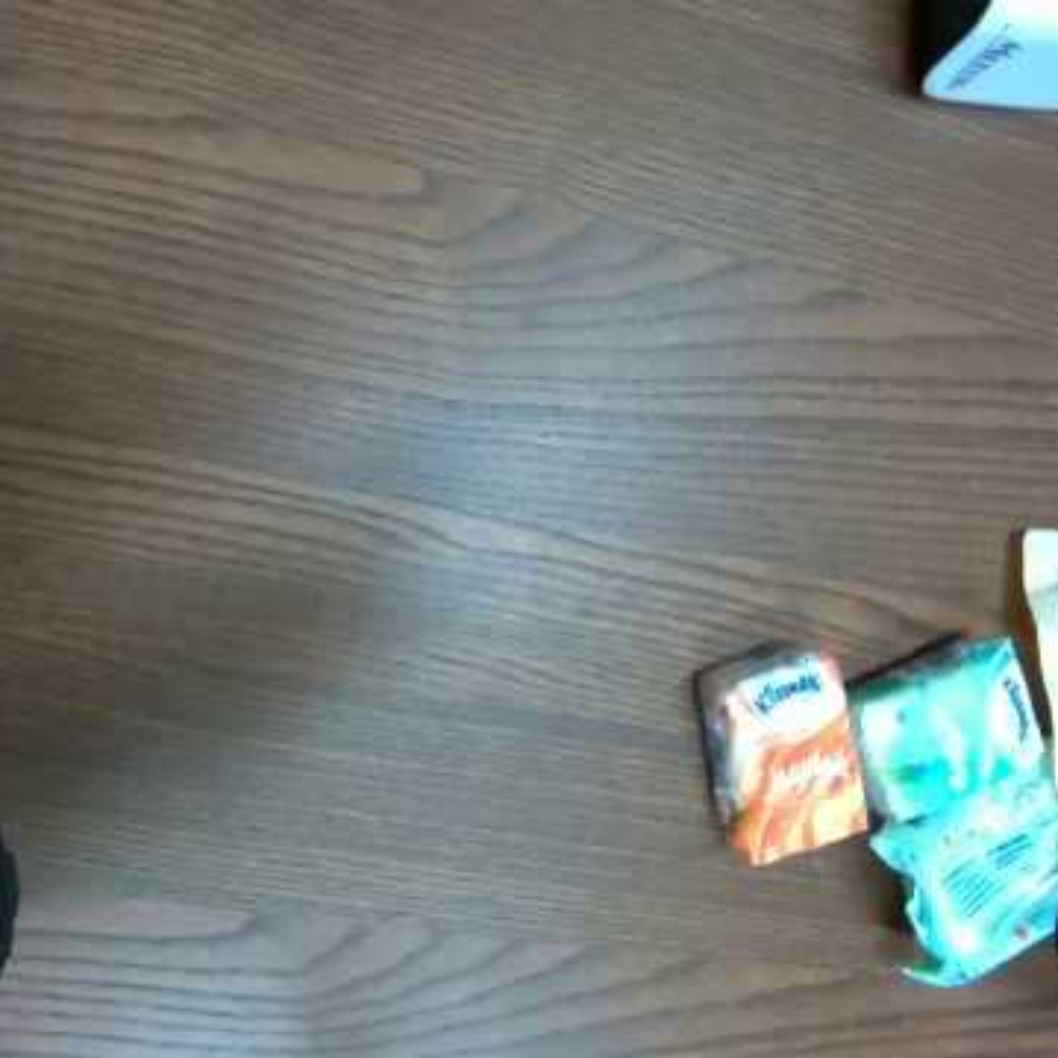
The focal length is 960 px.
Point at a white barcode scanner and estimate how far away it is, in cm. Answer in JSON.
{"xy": [1009, 54], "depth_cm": 36.6}
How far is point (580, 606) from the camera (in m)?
0.376
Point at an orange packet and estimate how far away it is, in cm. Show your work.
Position in the image: (780, 745)
Endpoints: (762, 650), (799, 849)
Apparent span = √((799 - 762)² + (849 - 650)²) = 202 px
Actual span ≈ 7.8 cm
Distance = focal length × actual span / apparent span = 960 × 7.8 / 202 = 37.1 cm
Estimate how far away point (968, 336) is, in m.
0.408
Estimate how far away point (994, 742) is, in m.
0.380
